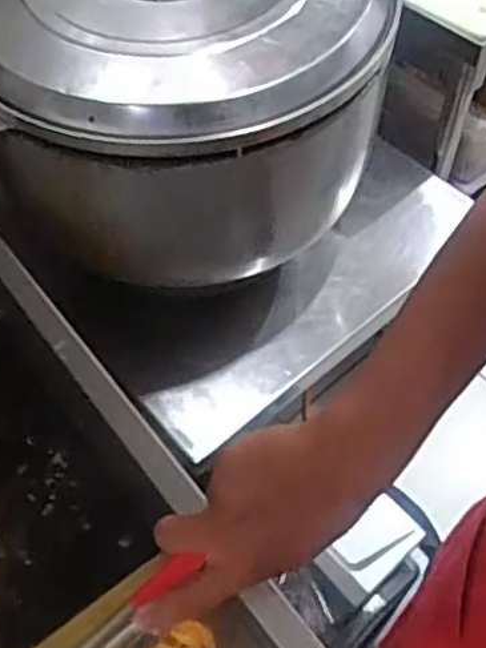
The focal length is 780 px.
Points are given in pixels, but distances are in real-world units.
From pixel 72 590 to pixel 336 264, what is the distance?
590mm

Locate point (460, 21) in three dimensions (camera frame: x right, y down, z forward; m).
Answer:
(0.305, -0.424, 1.070)

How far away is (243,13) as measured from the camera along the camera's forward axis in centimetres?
78.6

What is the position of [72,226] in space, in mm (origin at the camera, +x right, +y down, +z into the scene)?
(-197, -112, 888)

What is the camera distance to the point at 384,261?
1.190 m

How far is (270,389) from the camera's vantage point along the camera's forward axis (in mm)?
1047

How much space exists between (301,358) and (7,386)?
39.7cm

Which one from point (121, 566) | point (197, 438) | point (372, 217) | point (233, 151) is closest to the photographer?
point (233, 151)

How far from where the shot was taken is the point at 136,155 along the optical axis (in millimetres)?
744

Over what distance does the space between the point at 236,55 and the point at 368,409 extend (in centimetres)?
42.8

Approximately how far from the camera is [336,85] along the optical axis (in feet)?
2.535

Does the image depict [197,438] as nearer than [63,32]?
No

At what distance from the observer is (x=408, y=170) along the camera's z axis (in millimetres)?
1253

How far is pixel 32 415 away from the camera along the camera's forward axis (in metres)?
0.874

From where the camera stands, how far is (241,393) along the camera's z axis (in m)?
1.041

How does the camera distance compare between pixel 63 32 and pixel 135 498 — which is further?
pixel 135 498

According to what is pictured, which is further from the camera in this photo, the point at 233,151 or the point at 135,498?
the point at 135,498

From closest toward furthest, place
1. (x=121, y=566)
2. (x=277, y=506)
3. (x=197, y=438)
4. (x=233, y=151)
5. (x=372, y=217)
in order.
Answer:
(x=277, y=506) → (x=233, y=151) → (x=121, y=566) → (x=197, y=438) → (x=372, y=217)

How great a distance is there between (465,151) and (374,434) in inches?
36.26

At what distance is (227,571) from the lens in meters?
0.473

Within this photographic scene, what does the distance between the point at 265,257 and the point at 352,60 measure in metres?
0.282

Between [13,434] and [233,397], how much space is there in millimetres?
298

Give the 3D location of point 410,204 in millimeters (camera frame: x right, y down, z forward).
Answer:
(267, -191, 1234)
